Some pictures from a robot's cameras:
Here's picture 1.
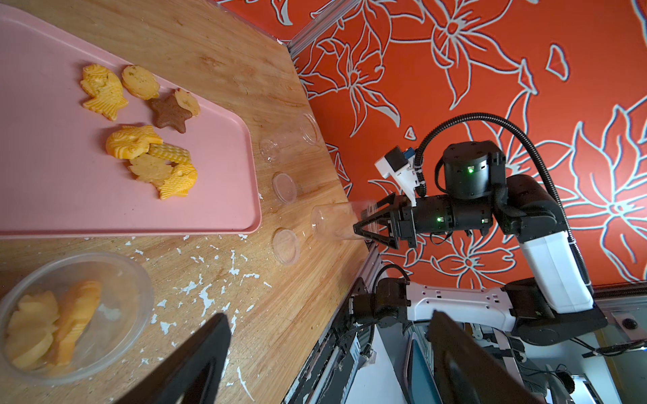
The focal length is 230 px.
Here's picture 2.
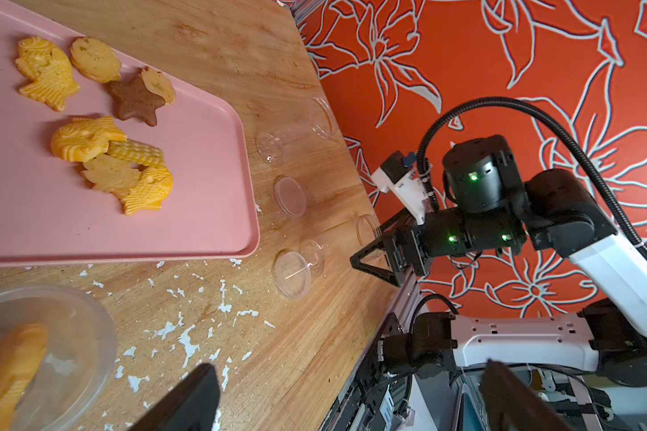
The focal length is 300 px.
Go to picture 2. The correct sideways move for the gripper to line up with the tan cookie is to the left.
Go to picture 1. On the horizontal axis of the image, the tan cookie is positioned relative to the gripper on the left.
